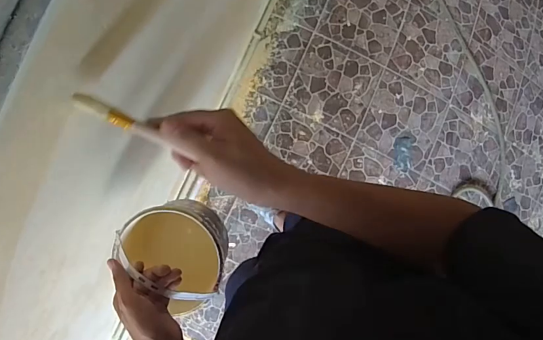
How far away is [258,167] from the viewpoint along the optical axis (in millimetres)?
370

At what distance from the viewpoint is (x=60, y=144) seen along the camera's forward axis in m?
0.416

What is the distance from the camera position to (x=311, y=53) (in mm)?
1415

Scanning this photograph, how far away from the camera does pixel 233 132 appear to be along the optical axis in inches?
14.66

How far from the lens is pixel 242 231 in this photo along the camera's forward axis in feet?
4.752

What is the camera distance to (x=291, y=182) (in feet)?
1.232

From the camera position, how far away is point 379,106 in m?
1.418

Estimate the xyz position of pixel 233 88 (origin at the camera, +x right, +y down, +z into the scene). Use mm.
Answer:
(-130, -283, 1381)

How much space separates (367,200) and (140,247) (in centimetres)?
63.9

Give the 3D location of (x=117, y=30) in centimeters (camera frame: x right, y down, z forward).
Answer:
(-17.3, -16.0, 42.0)

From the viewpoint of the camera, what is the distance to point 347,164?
1442 mm

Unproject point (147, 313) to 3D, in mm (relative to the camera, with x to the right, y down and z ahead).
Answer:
(-137, 165, 425)

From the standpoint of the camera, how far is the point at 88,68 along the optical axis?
39.7 cm
